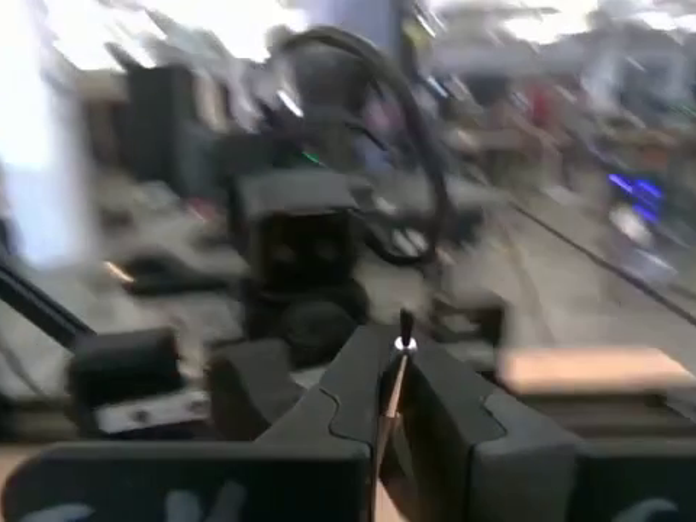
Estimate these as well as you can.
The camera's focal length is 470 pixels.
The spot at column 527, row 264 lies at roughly 3.47 metres from the camera.
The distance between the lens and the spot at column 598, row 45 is 3.75 metres.
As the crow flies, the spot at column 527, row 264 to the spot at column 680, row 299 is 0.98 metres.
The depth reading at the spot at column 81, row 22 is 3.42 metres.
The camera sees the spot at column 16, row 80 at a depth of 3.52 metres.
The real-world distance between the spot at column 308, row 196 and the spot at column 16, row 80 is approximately 4.37 metres.
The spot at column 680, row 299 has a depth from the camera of 2.75 metres.
